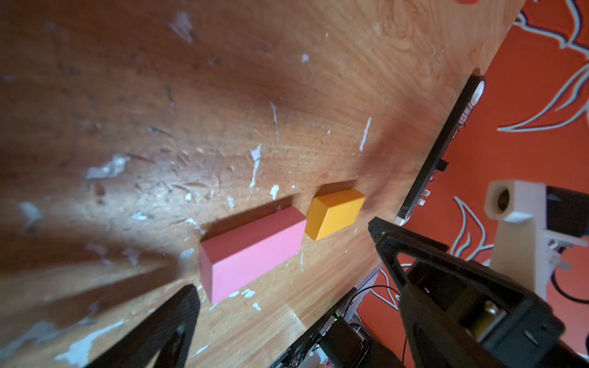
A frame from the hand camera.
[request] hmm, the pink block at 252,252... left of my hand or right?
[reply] Left.
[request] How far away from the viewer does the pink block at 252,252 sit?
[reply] 0.103 m.
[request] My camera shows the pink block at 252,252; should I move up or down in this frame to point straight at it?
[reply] Up.
